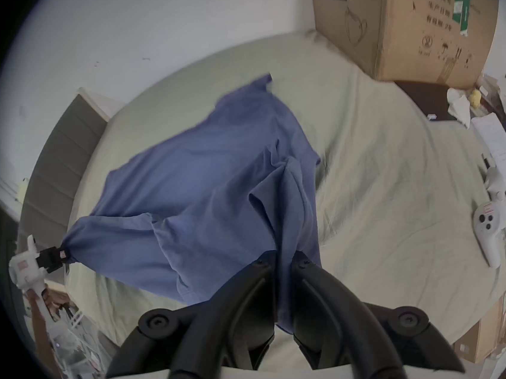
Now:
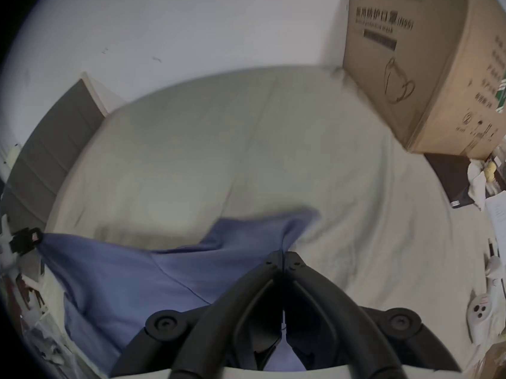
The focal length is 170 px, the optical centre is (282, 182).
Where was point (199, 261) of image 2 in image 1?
[198, 181]
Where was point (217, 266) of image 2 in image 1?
[211, 181]
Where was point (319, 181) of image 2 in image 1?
[290, 109]
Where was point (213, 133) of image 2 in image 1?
[205, 99]
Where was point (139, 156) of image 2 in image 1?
[147, 134]
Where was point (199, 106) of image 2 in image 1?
[191, 85]
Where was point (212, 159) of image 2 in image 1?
[205, 115]
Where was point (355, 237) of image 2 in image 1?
[324, 142]
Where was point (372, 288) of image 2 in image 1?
[347, 182]
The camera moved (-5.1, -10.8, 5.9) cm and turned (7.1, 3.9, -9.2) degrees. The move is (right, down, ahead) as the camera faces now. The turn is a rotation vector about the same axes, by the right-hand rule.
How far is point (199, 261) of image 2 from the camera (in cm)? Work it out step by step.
Match in image 1: (198, 181)
Lens distortion: too large to triangulate
Depth ≈ 21.1 cm
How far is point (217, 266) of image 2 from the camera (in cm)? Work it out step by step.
Match in image 1: (211, 181)
Lens distortion: too large to triangulate
Depth ≈ 20.9 cm
